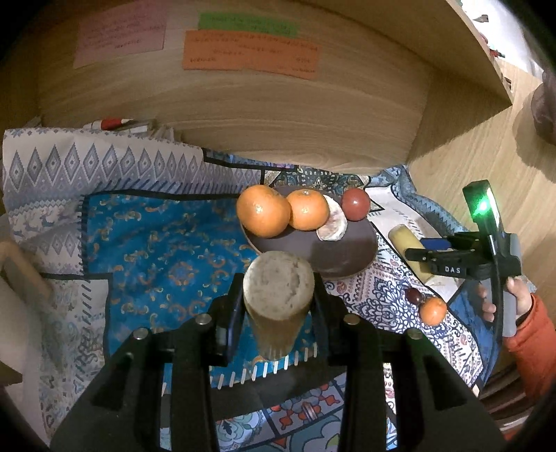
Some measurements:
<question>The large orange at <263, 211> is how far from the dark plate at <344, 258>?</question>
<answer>12.1 cm</answer>
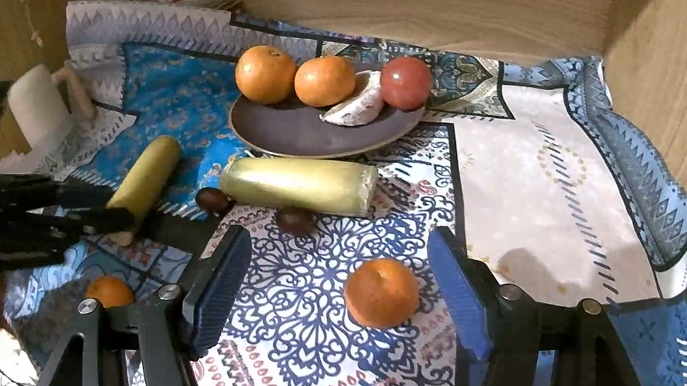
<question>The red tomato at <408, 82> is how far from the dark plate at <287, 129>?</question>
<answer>11.9 cm</answer>
